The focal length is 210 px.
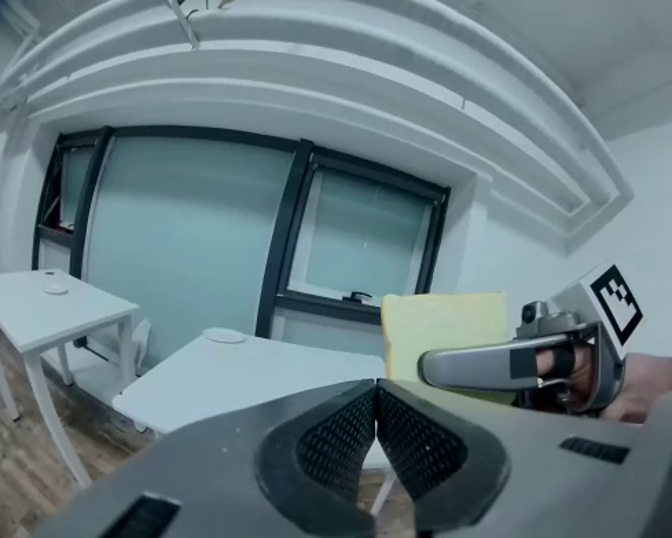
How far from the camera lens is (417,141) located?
850 mm

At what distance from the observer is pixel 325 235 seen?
1.198 m

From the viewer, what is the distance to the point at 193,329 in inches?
47.36

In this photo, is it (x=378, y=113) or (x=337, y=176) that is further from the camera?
(x=337, y=176)

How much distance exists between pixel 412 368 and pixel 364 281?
43.41 inches

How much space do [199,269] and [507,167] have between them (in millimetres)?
1932

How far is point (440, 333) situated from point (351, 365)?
0.778m

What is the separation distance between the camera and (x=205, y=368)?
590mm

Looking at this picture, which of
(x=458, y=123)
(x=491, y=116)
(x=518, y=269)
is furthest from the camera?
(x=518, y=269)

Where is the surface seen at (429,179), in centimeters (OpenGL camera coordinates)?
(55.4, 55.5, -112.6)

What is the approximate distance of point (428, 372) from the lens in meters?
0.115

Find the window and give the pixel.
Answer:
(357,245)

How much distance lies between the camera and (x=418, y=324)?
0.442 feet

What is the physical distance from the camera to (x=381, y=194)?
3.910 ft

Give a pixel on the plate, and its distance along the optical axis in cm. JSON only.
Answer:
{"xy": [221, 335], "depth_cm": 82.6}

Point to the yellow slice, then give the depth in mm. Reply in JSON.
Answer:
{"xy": [447, 326], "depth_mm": 129}

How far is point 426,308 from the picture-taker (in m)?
0.138

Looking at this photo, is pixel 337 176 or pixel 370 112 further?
pixel 337 176

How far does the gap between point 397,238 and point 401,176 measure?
14.62 inches

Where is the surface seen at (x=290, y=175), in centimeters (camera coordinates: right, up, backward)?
(-25.3, 50.1, -107.7)
